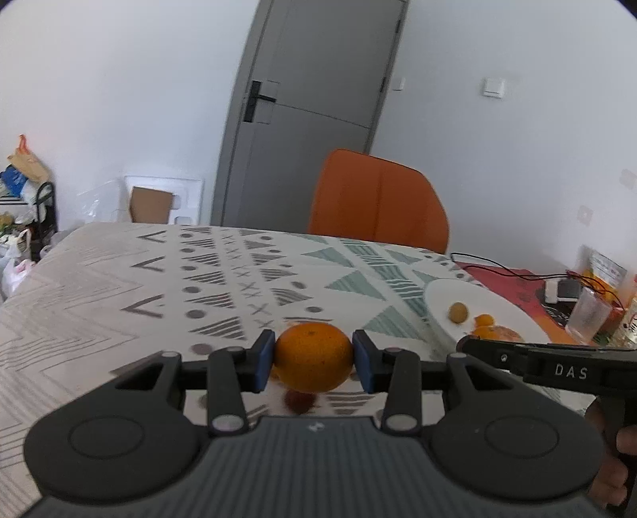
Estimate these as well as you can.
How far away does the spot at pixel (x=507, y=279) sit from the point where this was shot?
about 63.1 cm
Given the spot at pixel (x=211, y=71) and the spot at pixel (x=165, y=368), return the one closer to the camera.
the spot at pixel (x=165, y=368)
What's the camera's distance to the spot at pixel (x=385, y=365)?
about 10.1 cm
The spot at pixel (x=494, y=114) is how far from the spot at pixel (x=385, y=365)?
about 123.8 cm
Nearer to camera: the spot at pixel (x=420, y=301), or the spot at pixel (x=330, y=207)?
the spot at pixel (x=420, y=301)
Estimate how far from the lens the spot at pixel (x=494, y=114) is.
about 90.8 cm
